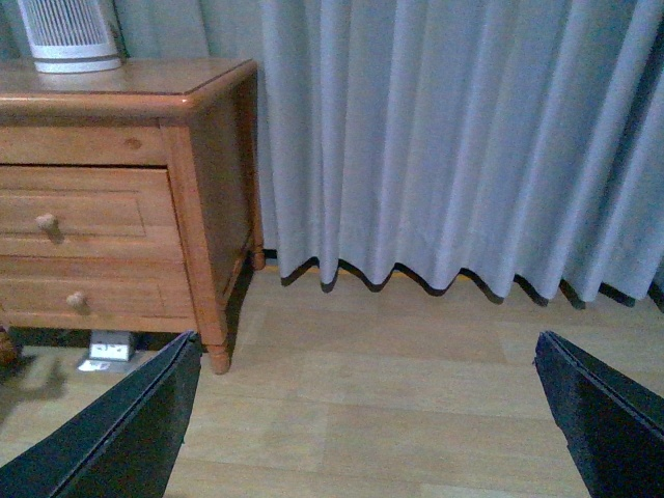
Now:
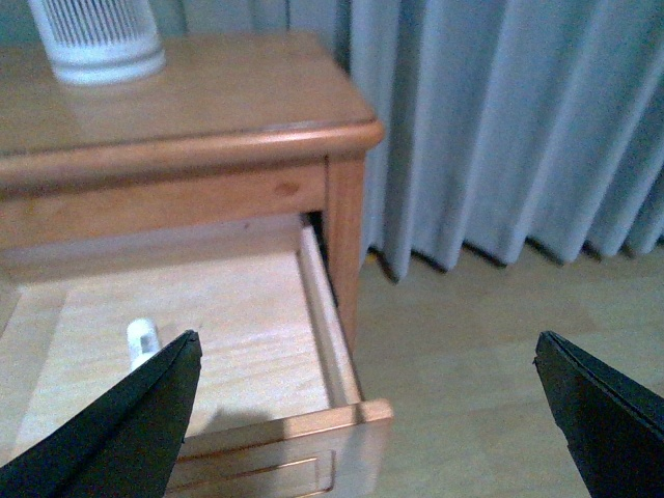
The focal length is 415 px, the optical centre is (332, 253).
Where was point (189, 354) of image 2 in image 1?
on the gripper
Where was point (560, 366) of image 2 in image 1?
on the gripper
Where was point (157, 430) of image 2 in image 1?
on the gripper
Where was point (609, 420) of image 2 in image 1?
on the gripper
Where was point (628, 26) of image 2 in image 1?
out of view
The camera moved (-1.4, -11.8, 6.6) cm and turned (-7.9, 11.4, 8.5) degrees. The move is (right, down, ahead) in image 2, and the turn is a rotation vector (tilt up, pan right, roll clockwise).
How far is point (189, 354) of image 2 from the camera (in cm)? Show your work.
Same point in image 1: it moves with the camera, so can't triangulate
Depth ~ 9.5 cm
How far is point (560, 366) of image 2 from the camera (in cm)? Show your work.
Same point in image 1: it moves with the camera, so can't triangulate
Depth ~ 9.2 cm
